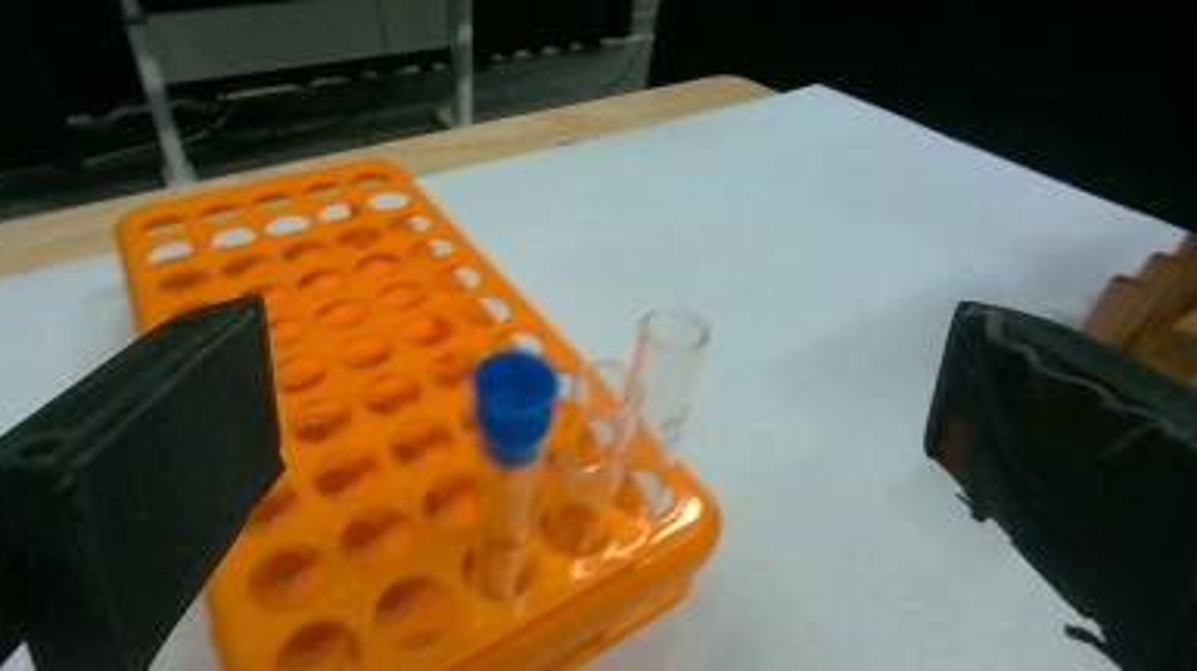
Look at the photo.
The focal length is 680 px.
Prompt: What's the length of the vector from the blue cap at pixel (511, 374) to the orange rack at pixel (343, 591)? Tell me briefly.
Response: Just about 75 millimetres.

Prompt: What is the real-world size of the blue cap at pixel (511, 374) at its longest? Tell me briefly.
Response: Looks like 23 millimetres.

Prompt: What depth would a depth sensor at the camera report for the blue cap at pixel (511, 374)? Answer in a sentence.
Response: I'd estimate 129 millimetres.

